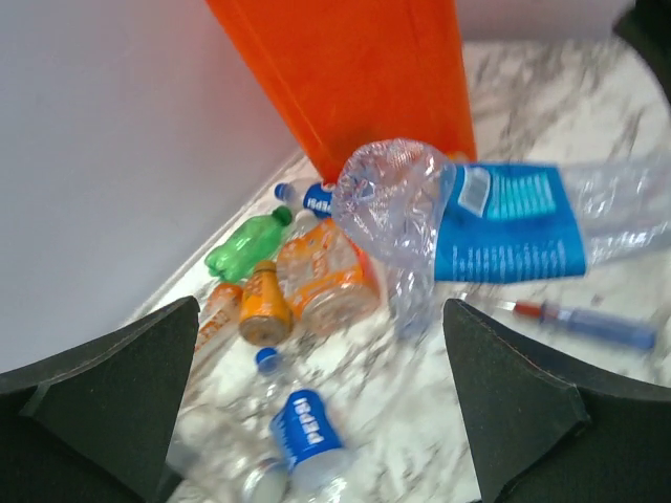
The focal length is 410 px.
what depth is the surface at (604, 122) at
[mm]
549 mm
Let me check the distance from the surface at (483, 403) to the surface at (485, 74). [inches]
29.3 in
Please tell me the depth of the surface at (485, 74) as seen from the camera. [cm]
72.2 cm
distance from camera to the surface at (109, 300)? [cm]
67.9 cm
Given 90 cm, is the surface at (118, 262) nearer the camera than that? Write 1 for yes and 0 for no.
1
